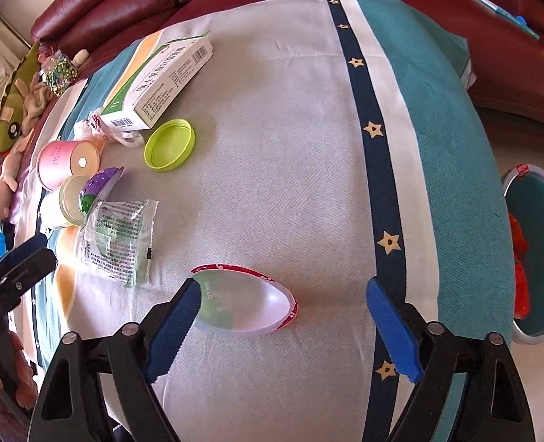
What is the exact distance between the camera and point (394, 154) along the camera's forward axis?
159 millimetres

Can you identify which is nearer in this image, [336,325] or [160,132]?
[336,325]

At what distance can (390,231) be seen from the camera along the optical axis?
0.147 meters

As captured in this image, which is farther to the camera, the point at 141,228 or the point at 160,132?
the point at 160,132

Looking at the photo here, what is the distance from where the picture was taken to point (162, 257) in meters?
0.182

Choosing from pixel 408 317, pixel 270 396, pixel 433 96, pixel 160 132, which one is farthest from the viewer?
pixel 160 132

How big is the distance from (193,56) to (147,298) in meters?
0.266

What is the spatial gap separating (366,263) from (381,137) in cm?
9.9

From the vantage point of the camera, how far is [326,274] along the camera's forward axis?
150 millimetres

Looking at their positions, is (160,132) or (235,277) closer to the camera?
(235,277)

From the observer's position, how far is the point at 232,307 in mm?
146

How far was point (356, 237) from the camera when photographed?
0.496 ft

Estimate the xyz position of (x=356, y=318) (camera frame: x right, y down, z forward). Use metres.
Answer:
(0.054, 0.063, 0.138)

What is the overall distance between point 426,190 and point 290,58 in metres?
0.190

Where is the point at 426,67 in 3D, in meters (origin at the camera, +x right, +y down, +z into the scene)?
(0.161, -0.164, 0.172)

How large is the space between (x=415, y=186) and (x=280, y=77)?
0.162 metres

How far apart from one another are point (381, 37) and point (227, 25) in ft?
0.744

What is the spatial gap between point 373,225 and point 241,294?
9.8 cm

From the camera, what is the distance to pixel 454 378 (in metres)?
0.106

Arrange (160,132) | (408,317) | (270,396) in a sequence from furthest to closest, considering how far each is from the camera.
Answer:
(160,132) → (270,396) → (408,317)

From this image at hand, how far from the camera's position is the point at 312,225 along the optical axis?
0.161 meters

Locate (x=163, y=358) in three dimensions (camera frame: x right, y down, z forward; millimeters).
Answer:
(-39, 49, 68)

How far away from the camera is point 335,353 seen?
0.135 metres
